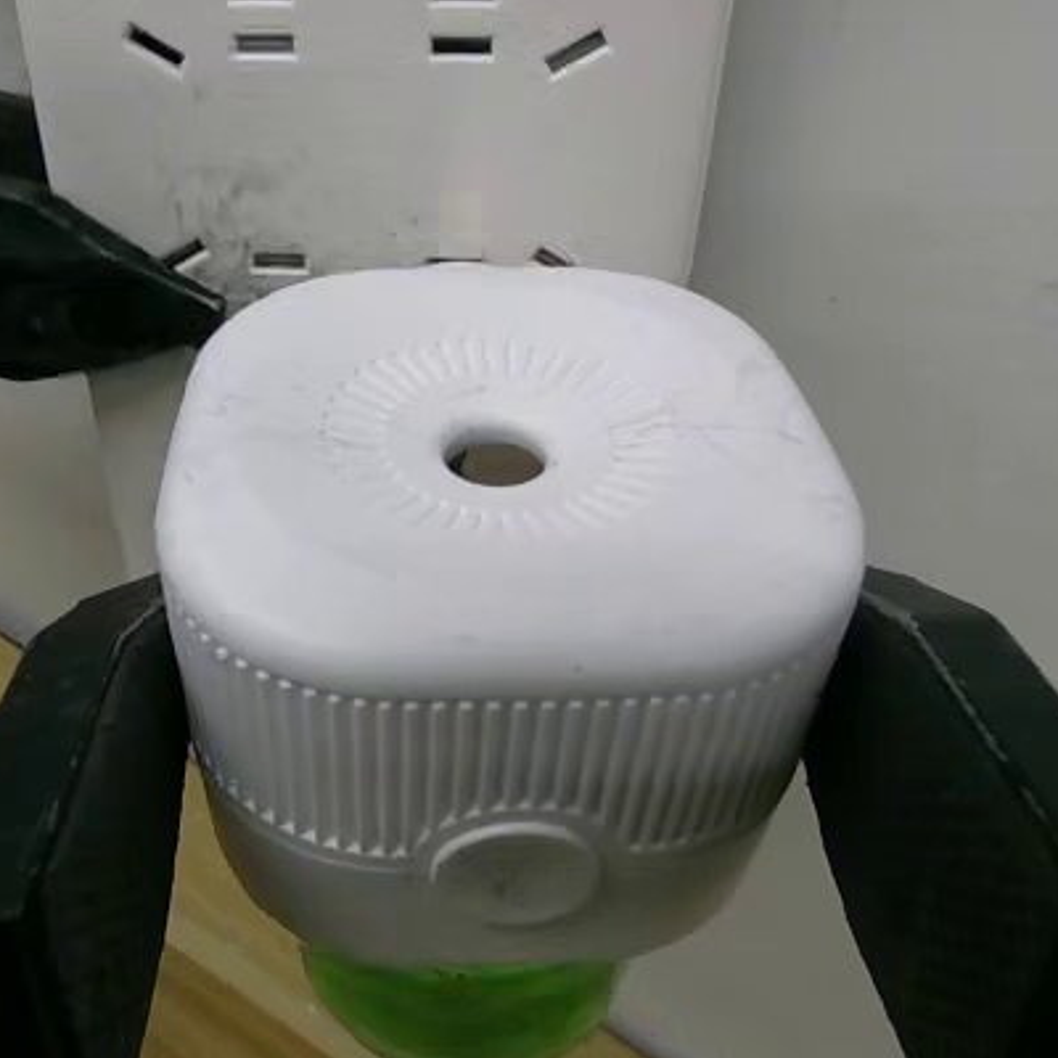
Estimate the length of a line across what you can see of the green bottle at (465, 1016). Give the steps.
Real span ≈ 2.9 cm
Edges: (328, 1009), (598, 1023)
Span in pixels = √((598 − 328)² + (1023 − 1009)²) = 270 px
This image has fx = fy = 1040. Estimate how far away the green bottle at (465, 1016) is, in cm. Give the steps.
Distance = focal length × real span / span in pixels = 1040 × 2.9 / 270 = 11.2 cm
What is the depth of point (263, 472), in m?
0.082
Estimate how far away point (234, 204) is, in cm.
13.8
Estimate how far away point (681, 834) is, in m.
0.080
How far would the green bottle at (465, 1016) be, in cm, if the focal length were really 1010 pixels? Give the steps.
Distance = focal length × real span / span in pixels = 1010 × 2.9 / 270 = 10.8 cm
